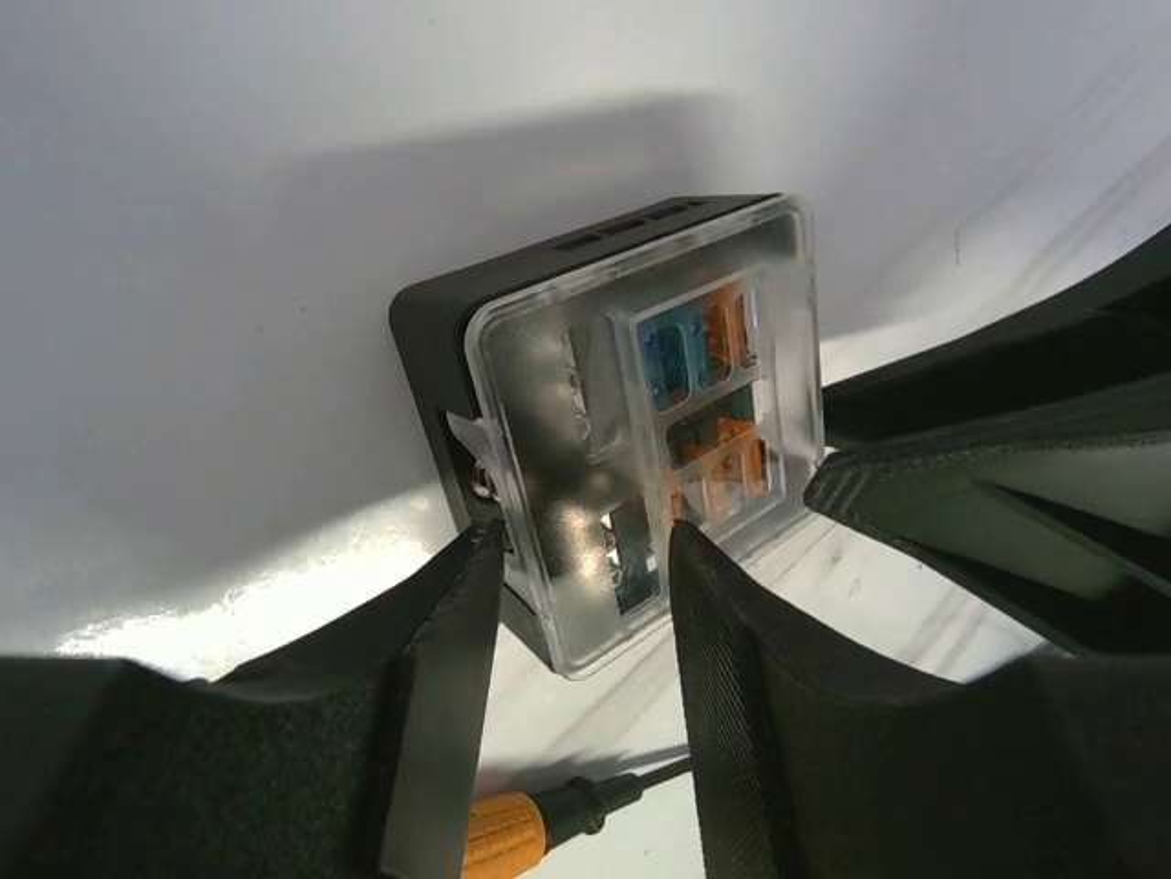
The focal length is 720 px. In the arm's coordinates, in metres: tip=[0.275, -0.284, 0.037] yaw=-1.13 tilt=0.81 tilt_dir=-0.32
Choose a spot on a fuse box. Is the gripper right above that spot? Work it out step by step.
Fuse box: pixel (623, 367)
Spot straight below the gripper: (555, 528)
Error right in the picture: about 0.013 m
Error up in the picture: about 0.034 m
Picture right, in the arm's axes = (cos(yaw), sin(yaw)) = (cos(-1.13), sin(-1.13)) = (0.427, -0.904)
Picture up, in the arm's axes = (-sin(yaw), cos(yaw)) = (0.904, 0.427)
Move = error right * picture right + error up * picture up = 0.013 * (0.427, -0.904) + 0.034 * (0.904, 0.427) = (0.036, 0.003) m
Goal = tip + move = (0.275, -0.284) + (0.036, 0.003) = (0.311, -0.281) m
Distance to move = sqrt(0.036^2 + 0.003^2) = 0.036 m
Lined up (within 0.02 m)? 0.036 >= 0.02, so no
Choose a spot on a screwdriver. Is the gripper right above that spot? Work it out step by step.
Screwdriver: pixel (504, 834)
Spot straight below the gripper: (555, 528)
Error right in the picture: about -0.010 m
Error up in the picture: about -0.088 m
Picture right, in the arm's axes = (cos(yaw), sin(yaw)) = (cos(-1.13), sin(-1.13)) = (0.427, -0.904)
Picture up, in the arm's axes = (-sin(yaw), cos(yaw)) = (0.904, 0.427)
Move = error right * picture right + error up * picture up = -0.010 * (0.427, -0.904) + (-0.088) * (0.904, 0.427) = (-0.084, -0.029) m
Goal = tip + move = (0.275, -0.284) + (-0.084, -0.029) = (0.191, -0.313) m
Distance to move = sqrt((-0.084)^2 + (-0.029)^2) = 0.089 m
Lined up (within 0.02 m)? 0.089 >= 0.02, so no
